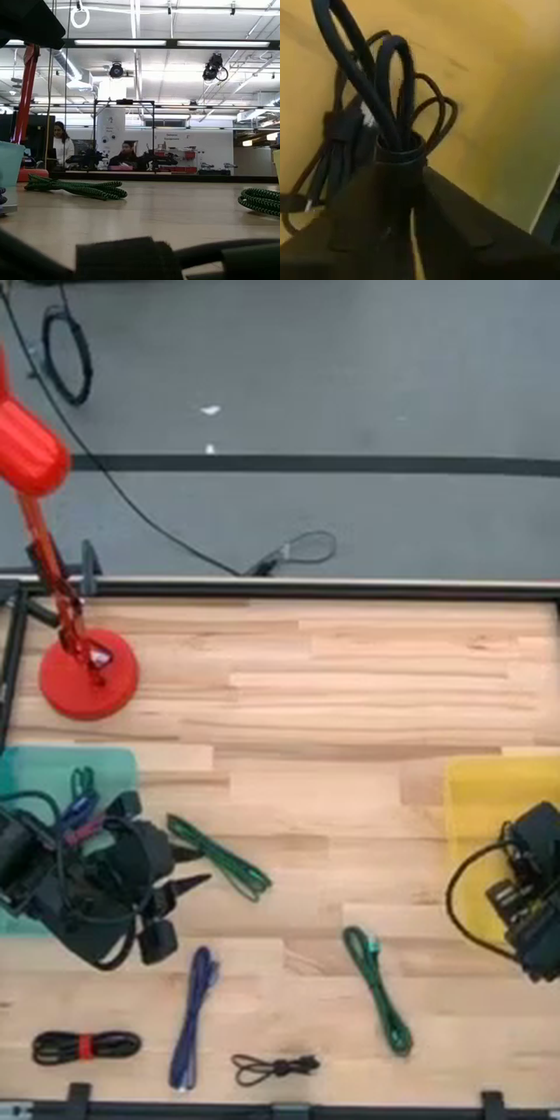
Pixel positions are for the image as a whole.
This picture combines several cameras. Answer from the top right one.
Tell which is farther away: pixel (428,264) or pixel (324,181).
pixel (324,181)
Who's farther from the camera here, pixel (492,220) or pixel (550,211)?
pixel (550,211)
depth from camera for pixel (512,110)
24.3 cm
